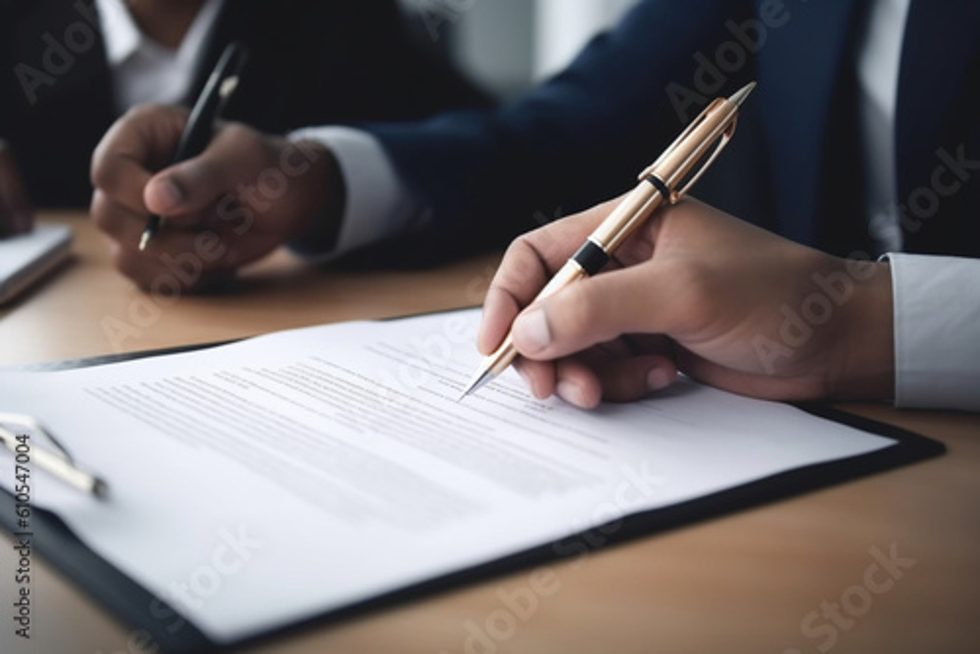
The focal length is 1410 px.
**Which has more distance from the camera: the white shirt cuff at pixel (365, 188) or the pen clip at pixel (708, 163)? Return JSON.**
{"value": "white shirt cuff"}

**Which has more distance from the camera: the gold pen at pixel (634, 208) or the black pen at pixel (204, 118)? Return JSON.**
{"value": "black pen"}

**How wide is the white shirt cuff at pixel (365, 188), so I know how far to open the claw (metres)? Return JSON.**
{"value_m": 0.06}

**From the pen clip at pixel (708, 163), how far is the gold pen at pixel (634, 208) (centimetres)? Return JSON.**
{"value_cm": 4}

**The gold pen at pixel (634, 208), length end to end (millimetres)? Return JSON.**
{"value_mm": 151}

